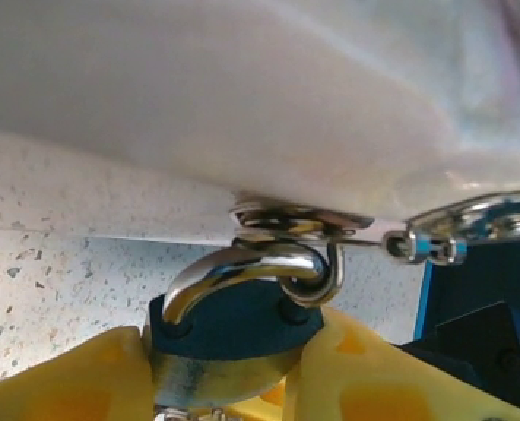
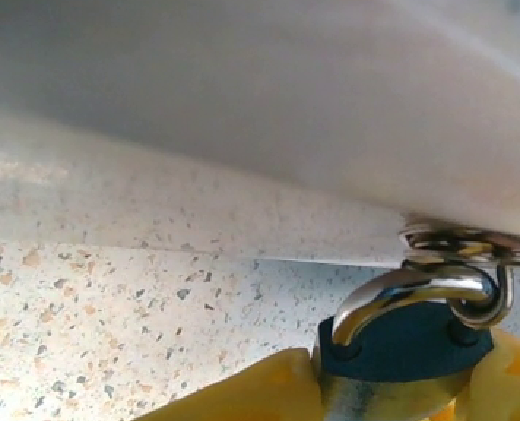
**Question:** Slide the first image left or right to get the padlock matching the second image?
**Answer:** right

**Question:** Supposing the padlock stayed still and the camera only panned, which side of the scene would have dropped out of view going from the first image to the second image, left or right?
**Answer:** right

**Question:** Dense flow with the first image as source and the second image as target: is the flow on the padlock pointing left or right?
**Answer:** right

